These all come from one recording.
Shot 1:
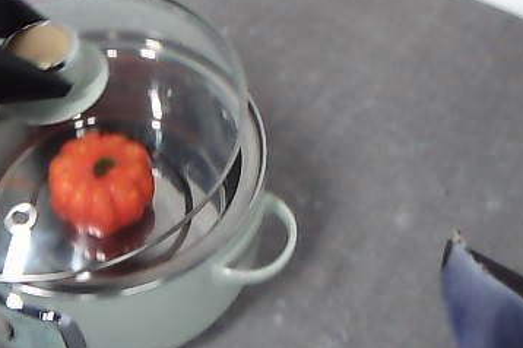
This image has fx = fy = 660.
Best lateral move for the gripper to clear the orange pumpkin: right.
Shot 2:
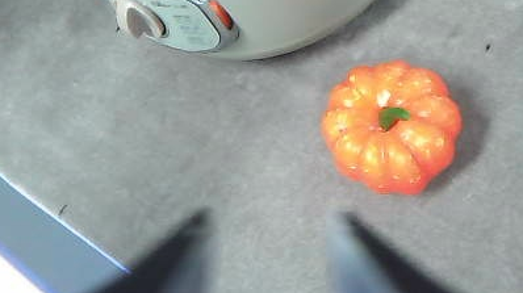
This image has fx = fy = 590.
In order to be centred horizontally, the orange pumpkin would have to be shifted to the left.
